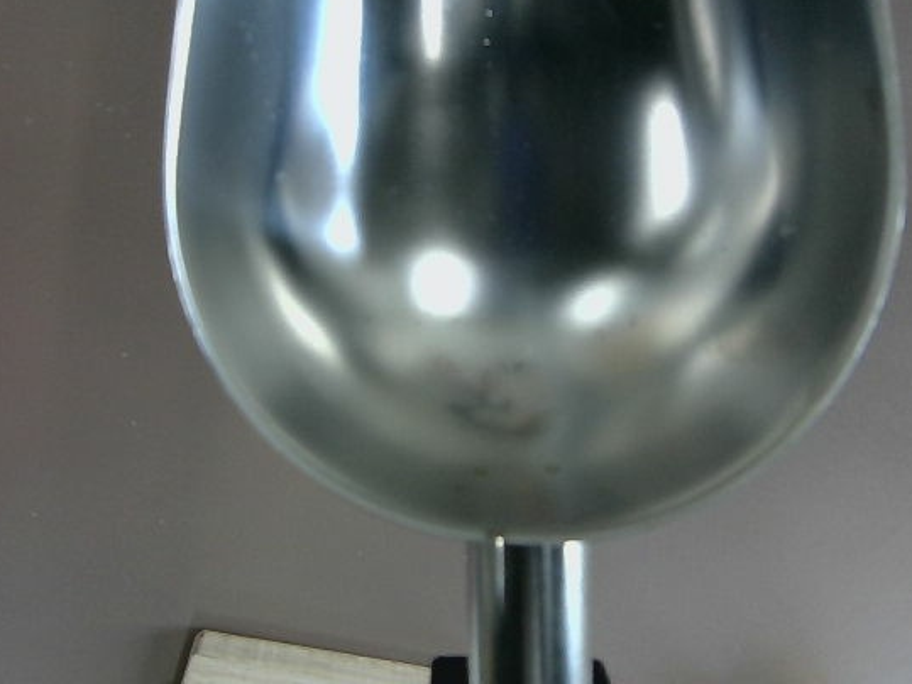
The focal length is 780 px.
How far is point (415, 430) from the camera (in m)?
0.14
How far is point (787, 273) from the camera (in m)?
0.16
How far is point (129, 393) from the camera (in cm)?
37.1
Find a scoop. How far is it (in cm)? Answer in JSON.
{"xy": [537, 158], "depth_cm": 14.7}
